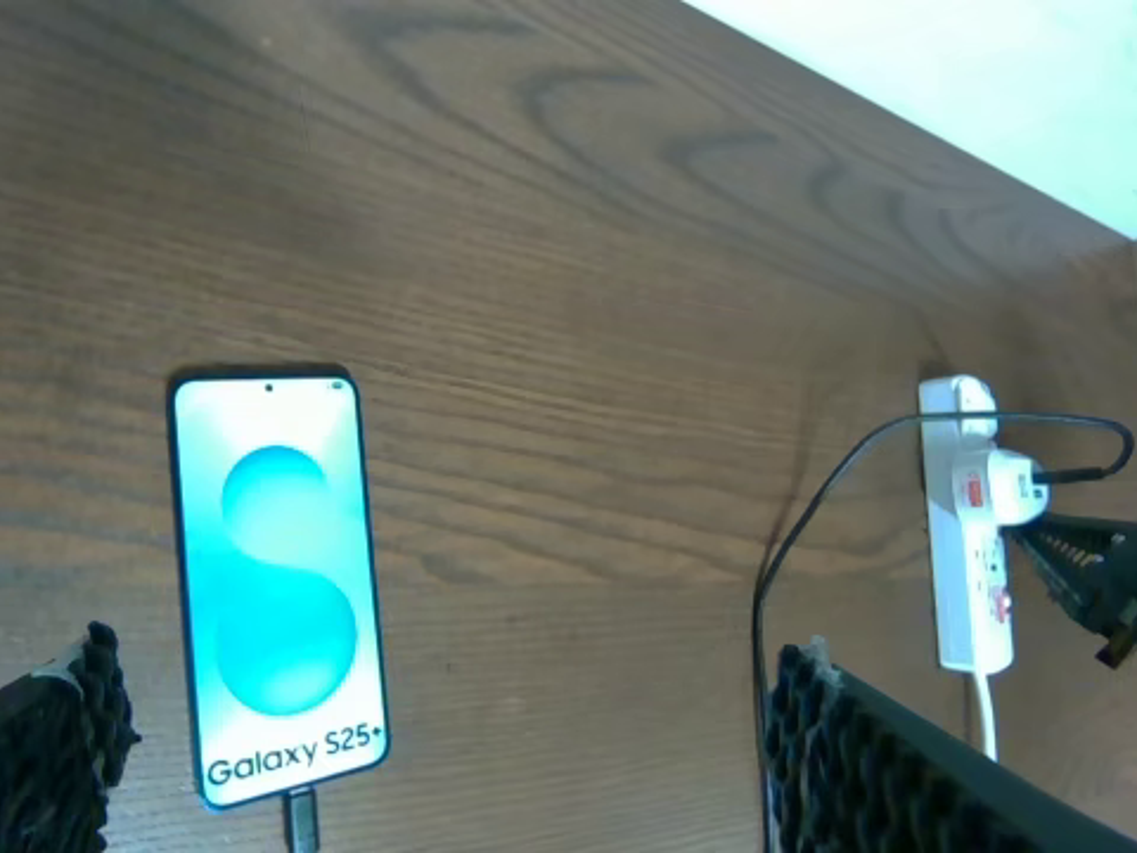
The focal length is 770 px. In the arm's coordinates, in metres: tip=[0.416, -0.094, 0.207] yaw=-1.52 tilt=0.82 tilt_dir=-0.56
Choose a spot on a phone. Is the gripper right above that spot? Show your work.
Phone: at (264, 422)
Where the gripper would land: (138, 614)
Error right in the image ≈ 0.039 m
Error up in the image ≈ 0.072 m
Image right, in the arm's axes = (cos(yaw), sin(yaw)) = (cos(-1.52), sin(-1.52)) = (0.051, -0.999)
Image up, in the arm's axes = (-sin(yaw), cos(yaw)) = (0.999, 0.051)
Move = error right × image right + error up × image up = 0.039 × (0.051, -0.999) + 0.072 × (0.999, 0.051) = (0.074, -0.035) m
New position = tip + move = (0.416, -0.094) + (0.074, -0.035) = (0.490, -0.129) m
Distance to move = √(0.074² + (-0.035)²) = 0.082 m
Lined up (within 0.02 m)? 0.082 ≥ 0.02, so no
